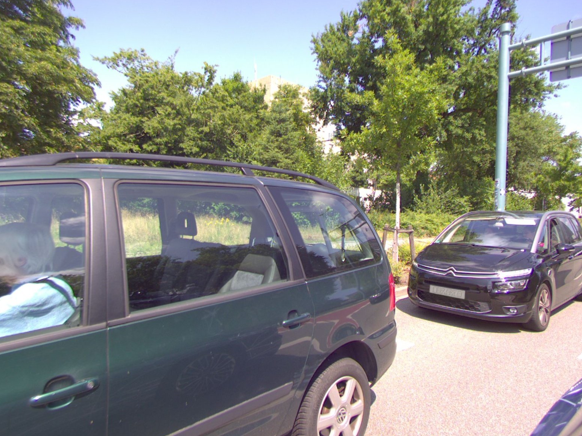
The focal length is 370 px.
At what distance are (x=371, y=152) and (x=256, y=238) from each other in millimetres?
6076

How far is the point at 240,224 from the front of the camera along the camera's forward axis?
207 centimetres

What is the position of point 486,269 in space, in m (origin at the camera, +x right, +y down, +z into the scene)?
(2.55, 0.65, 5.05)

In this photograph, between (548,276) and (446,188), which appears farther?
(446,188)

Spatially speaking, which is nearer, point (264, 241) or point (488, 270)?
point (264, 241)

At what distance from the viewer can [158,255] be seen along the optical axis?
3.08 metres

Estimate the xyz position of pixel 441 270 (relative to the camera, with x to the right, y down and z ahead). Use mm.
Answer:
(2122, 713, 5432)

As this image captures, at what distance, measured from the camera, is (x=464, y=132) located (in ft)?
77.4

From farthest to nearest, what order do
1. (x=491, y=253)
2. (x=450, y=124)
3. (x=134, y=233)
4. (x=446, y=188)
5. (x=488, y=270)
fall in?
1. (x=446, y=188)
2. (x=450, y=124)
3. (x=491, y=253)
4. (x=488, y=270)
5. (x=134, y=233)

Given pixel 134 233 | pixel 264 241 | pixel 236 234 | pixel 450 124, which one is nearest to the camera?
pixel 134 233

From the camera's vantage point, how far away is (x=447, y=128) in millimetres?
24444

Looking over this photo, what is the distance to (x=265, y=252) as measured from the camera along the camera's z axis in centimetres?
375

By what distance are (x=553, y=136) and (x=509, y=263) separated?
3997 cm

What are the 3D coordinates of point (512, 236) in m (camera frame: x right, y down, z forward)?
(4.47, 0.37, 7.83)

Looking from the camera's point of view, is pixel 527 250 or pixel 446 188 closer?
pixel 527 250

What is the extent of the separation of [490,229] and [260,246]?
518 centimetres

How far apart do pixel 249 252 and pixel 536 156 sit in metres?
40.3

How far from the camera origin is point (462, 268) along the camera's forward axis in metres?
5.22

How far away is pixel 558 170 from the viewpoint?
17963 mm

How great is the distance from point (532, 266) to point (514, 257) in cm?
24

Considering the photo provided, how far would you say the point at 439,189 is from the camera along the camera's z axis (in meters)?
24.7

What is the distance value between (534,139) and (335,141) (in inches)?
1233

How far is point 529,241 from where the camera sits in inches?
259
